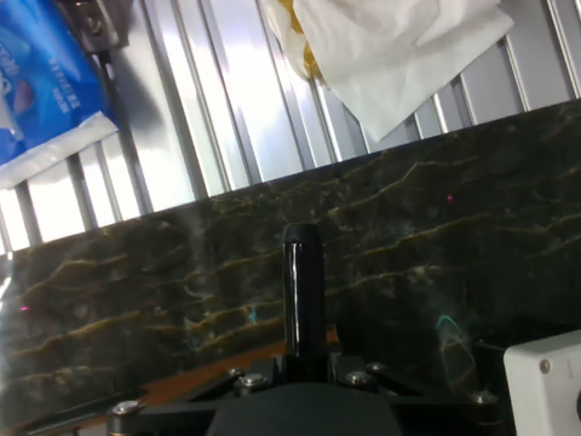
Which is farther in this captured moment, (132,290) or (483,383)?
(132,290)

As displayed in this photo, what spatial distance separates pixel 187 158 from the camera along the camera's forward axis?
0.393m

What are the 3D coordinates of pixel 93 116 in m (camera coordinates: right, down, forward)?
(-0.126, -0.065, 0.357)

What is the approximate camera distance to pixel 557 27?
15.21 inches

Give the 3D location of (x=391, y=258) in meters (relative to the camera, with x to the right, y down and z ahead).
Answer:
(0.072, 0.029, 0.385)

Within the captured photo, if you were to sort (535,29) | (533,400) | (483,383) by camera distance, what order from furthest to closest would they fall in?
(535,29) → (483,383) → (533,400)

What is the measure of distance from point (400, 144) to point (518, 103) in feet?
0.297

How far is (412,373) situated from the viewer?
0.383m

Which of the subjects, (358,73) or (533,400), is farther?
(358,73)

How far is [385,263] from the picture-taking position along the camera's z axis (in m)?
0.385

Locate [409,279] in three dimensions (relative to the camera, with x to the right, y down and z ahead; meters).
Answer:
(0.084, 0.043, 0.384)

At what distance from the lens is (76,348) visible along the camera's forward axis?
39.0 centimetres

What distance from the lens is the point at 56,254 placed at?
0.391 meters

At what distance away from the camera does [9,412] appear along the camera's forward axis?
390 millimetres

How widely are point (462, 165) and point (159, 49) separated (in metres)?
0.232

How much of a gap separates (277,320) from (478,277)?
145 mm

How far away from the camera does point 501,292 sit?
1.250 feet

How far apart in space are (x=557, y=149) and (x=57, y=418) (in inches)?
15.36

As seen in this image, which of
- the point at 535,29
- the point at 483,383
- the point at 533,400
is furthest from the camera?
the point at 535,29

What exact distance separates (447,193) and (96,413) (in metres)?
0.273

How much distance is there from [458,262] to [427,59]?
0.476ft

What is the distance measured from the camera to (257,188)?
0.387 metres

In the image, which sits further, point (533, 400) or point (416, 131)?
point (416, 131)
